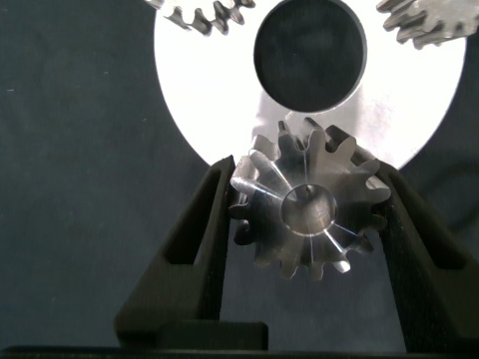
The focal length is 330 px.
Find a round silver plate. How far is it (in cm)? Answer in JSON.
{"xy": [225, 110], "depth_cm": 15.3}
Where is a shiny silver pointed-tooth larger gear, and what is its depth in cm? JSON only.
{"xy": [308, 195], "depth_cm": 9.9}
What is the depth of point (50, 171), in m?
0.167
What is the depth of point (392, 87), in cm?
14.9
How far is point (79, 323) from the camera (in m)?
0.192
